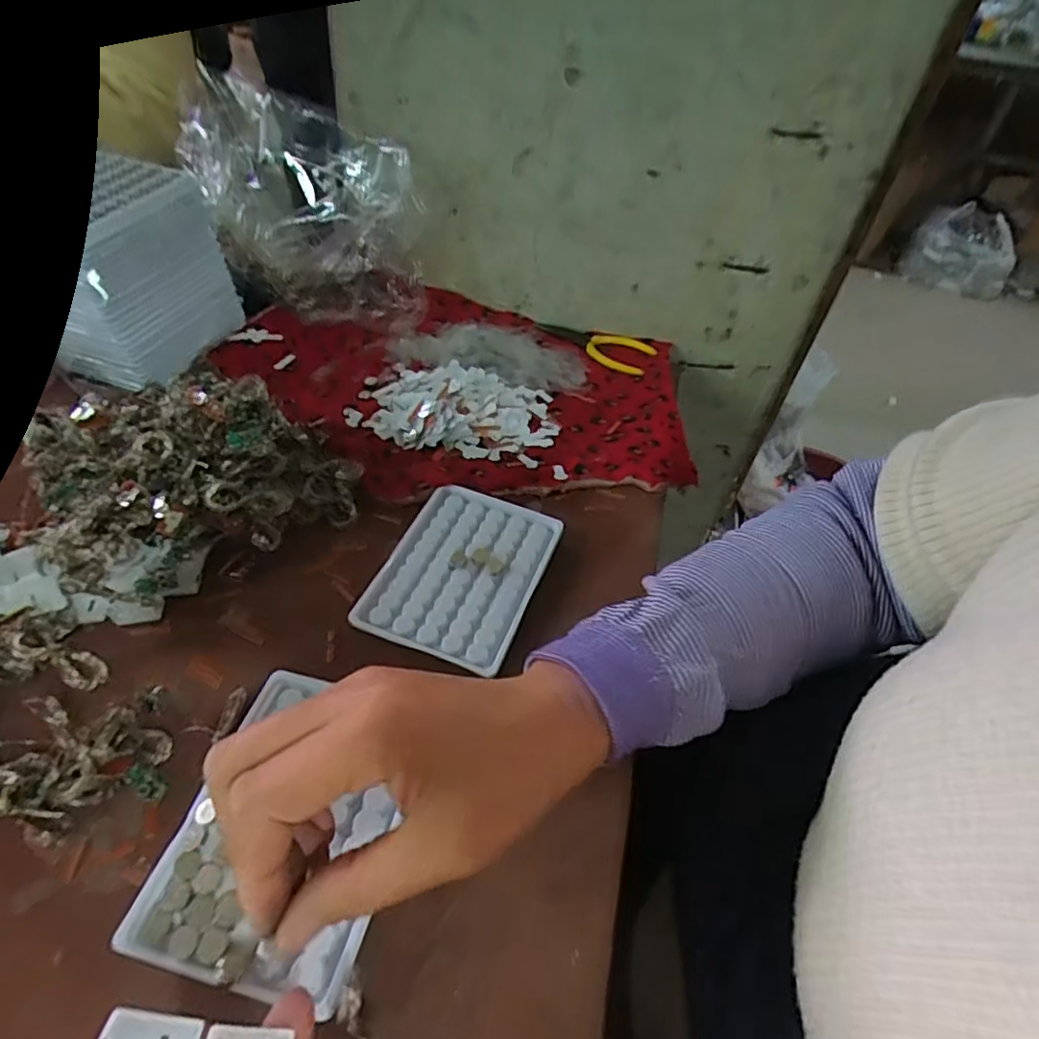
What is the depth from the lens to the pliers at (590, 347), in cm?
61.0
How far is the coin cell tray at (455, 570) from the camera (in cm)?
40.0
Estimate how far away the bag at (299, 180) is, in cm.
56.3
